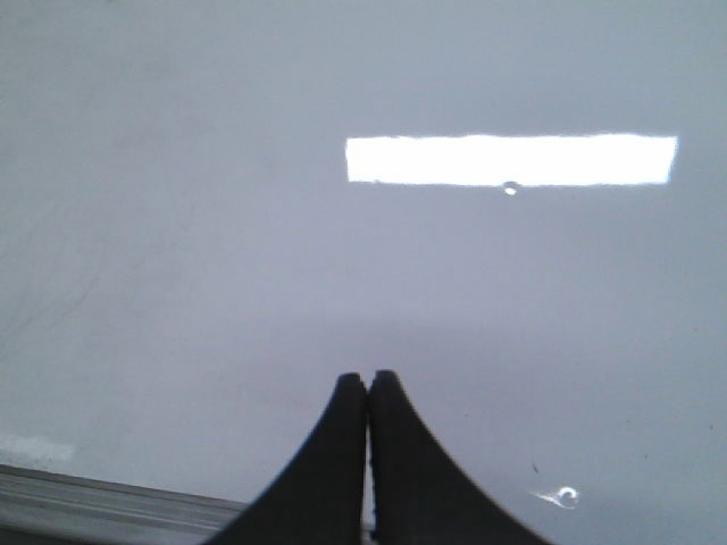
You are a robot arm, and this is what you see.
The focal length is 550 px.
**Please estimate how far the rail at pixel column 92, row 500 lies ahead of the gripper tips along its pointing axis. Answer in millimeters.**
57 millimeters.

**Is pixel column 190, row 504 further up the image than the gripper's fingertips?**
No.

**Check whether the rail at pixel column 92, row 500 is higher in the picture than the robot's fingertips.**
No.

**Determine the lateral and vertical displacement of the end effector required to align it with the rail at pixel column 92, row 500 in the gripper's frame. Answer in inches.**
Left 3.8 inches, down 3.0 inches.

